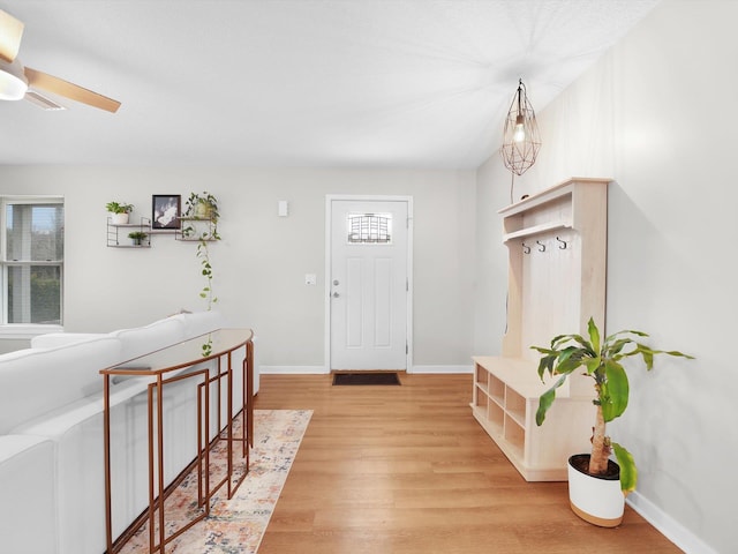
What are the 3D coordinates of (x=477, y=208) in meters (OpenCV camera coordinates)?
(1.27, -0.80, 4.23)

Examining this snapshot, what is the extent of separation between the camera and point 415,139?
10.9 feet

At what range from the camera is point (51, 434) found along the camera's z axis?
1182mm

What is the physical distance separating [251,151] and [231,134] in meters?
0.46

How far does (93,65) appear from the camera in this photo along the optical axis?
7.11 feet

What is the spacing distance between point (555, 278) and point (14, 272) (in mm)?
5715

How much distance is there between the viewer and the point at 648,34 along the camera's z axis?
1761 mm

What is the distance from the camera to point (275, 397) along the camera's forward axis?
3422 millimetres

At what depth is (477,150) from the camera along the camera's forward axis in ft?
11.9

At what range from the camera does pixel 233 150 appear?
3.66 metres

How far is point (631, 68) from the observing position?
188 cm

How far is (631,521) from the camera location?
175 centimetres

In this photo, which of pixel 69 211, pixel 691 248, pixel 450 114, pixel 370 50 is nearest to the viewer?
pixel 691 248

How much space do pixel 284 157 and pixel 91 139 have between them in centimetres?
174

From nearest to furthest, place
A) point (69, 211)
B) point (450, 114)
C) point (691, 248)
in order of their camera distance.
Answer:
point (691, 248), point (450, 114), point (69, 211)

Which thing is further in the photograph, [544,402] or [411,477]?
[411,477]

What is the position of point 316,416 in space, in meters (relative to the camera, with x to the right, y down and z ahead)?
(-0.43, 1.14, 2.98)

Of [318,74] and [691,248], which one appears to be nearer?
[691,248]

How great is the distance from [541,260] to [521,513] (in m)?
1.58

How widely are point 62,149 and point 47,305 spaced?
6.14 ft

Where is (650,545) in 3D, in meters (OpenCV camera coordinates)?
(1.23, 1.17, 1.59)

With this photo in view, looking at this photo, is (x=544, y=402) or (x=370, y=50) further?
(x=370, y=50)

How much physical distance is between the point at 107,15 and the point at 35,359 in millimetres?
1627
